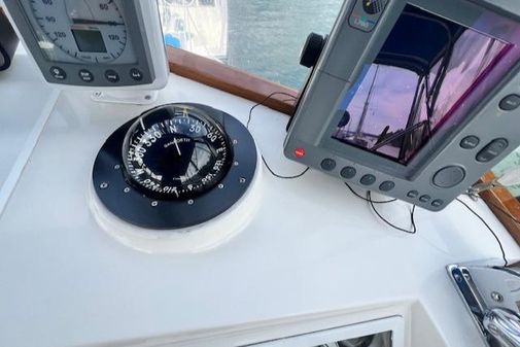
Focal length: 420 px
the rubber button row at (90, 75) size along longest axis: 3 inches.
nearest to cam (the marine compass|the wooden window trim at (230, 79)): The marine compass.
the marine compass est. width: 6 inches.
